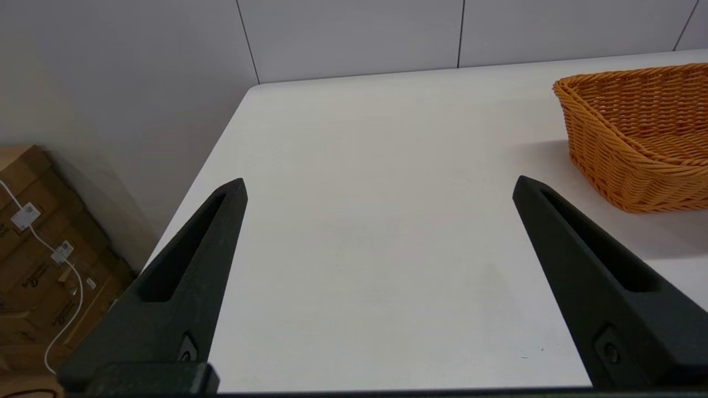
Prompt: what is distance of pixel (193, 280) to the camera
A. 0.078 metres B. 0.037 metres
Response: A

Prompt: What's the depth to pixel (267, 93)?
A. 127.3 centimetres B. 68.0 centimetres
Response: B

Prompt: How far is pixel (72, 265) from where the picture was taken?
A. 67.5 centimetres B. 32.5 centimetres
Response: A

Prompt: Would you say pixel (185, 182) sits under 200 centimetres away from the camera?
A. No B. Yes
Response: B

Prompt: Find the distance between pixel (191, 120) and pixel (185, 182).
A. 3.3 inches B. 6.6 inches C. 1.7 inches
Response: B

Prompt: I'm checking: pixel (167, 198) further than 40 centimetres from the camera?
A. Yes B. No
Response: A

